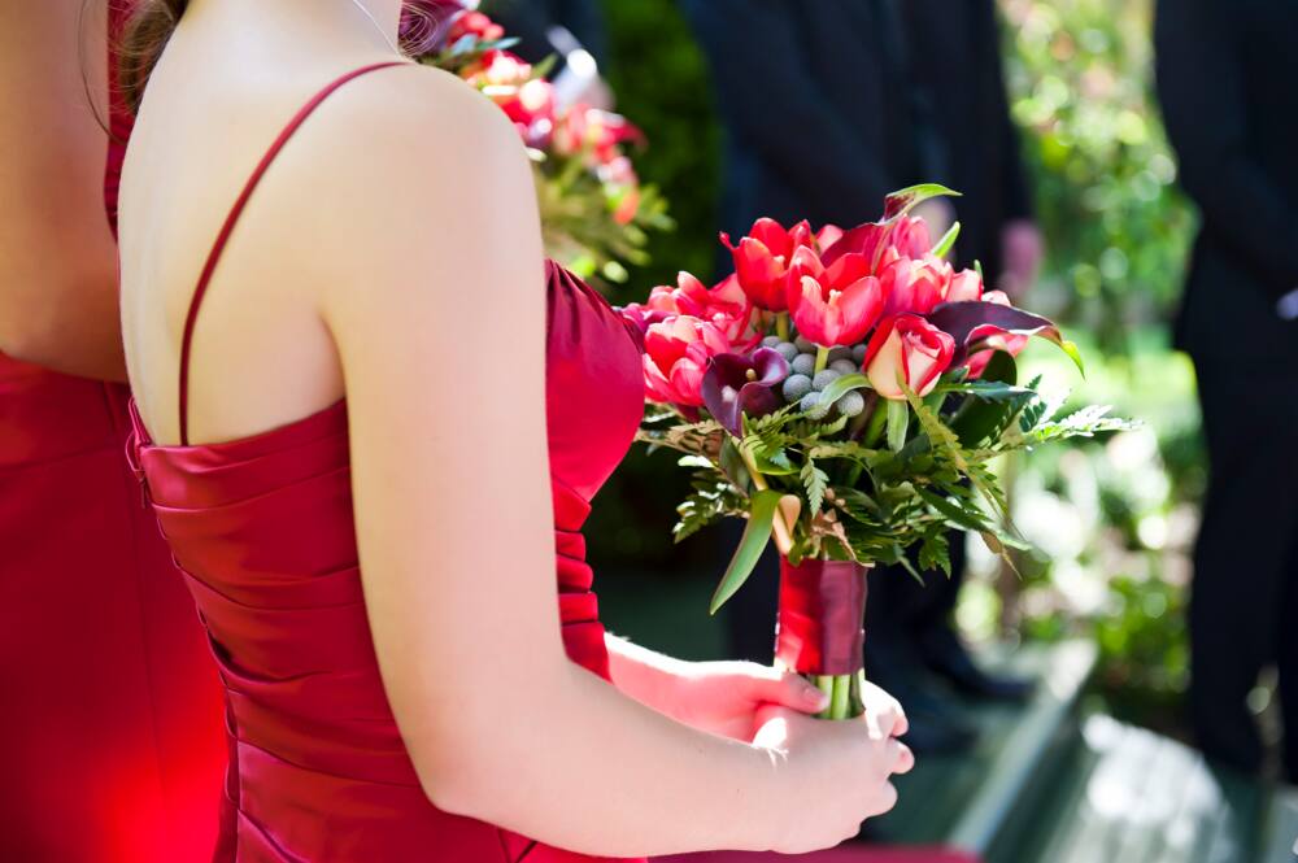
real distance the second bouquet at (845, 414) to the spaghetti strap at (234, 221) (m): 0.39
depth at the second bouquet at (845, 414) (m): 1.37
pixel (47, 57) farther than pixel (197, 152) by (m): 0.30
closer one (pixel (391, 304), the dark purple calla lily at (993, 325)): pixel (391, 304)
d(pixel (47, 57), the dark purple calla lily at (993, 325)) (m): 0.64
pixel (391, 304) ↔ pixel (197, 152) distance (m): 0.15
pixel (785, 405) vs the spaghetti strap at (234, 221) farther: pixel (785, 405)
